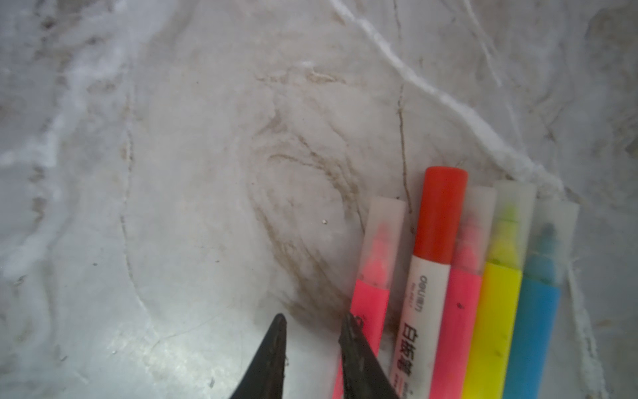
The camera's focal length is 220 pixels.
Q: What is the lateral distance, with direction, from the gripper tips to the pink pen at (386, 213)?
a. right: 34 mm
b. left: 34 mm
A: a
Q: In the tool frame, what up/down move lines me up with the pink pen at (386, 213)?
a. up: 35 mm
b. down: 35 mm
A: a
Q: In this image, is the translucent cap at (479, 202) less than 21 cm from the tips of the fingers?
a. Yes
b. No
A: a
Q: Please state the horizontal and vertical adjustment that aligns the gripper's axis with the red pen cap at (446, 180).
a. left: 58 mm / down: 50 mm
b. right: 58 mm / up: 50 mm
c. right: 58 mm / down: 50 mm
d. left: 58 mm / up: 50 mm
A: b
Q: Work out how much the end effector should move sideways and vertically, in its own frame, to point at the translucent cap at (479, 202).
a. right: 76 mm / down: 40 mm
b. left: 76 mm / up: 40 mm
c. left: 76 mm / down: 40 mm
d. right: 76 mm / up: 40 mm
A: d
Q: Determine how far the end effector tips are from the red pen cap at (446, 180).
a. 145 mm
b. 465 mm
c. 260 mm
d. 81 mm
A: d
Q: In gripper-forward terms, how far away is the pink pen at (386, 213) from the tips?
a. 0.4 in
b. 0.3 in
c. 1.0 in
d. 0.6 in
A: c
